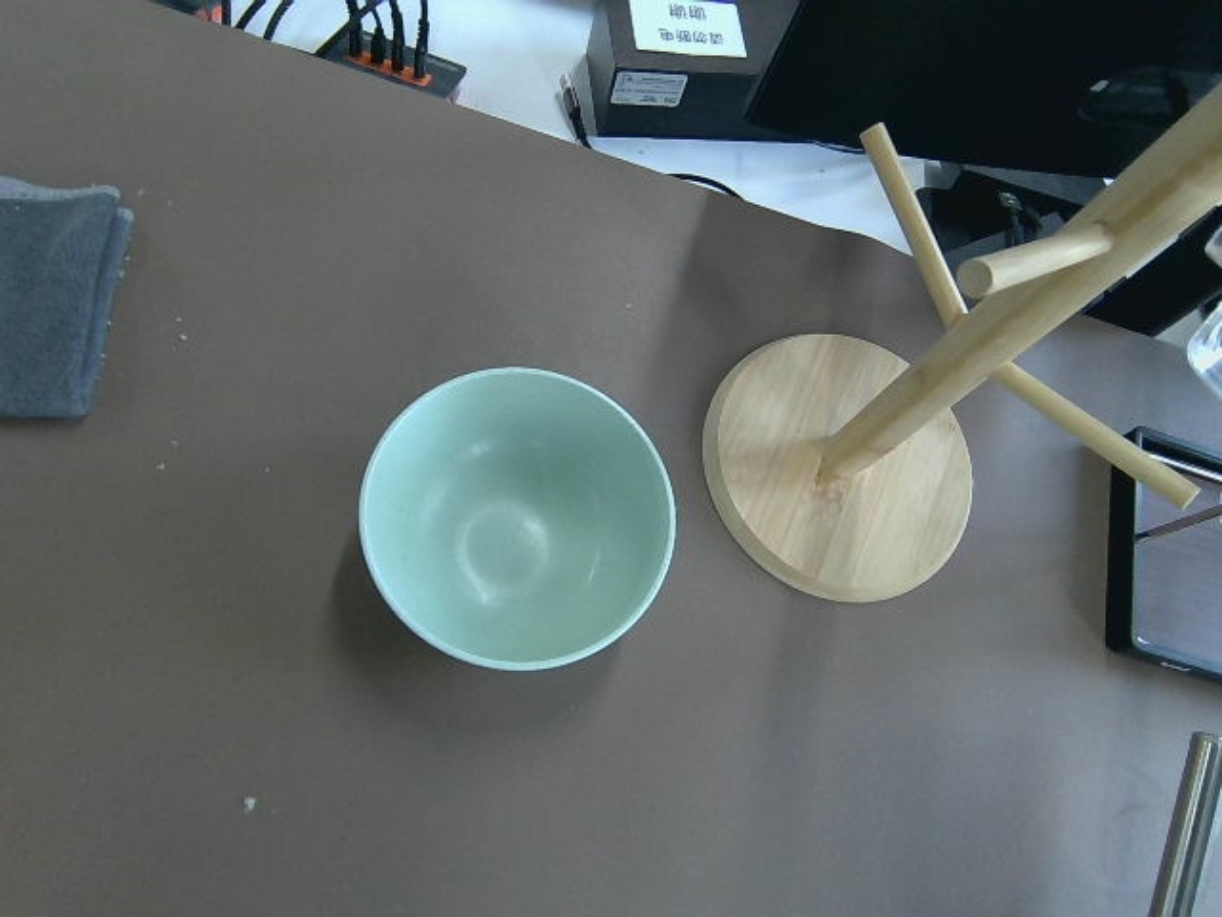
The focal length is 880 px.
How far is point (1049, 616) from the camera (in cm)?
47.0
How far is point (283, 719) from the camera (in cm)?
38.1
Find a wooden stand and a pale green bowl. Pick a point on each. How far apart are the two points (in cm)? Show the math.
Wooden stand: at (837, 467), depth ≈ 45.1 cm
Pale green bowl: at (520, 501), depth ≈ 42.2 cm
Offset in the image plane ≈ 16.0 cm
Depth offset = 45.1 - 42.2 = 2.9 cm
Straight-line distance = √(offset in the image plane² + depth offset²) = √(16.0² + 2.9²) = 16.3 cm
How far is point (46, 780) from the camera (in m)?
0.356
